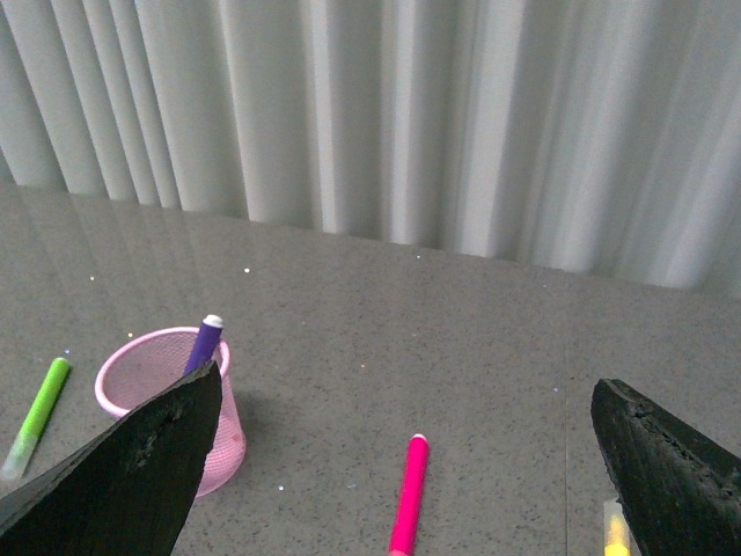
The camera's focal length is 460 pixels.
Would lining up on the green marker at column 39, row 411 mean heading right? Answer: Nope.
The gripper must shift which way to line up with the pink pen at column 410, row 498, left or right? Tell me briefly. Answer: My answer: right.
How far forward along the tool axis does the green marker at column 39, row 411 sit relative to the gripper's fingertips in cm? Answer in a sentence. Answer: I'd say 21.9 cm.
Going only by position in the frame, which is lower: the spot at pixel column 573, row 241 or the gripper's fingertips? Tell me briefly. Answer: The gripper's fingertips are lower in the frame.
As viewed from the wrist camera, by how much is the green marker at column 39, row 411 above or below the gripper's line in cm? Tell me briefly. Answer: Just 23.3 cm down.
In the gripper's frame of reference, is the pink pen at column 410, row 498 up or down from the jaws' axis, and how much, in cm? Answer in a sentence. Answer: It's 23.2 cm down in the gripper's frame.
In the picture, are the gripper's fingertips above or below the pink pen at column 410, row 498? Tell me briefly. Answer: In the picture, the gripper's fingertips are above the pink pen at column 410, row 498.
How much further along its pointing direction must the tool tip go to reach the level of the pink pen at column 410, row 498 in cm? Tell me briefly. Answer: About 13.5 cm.
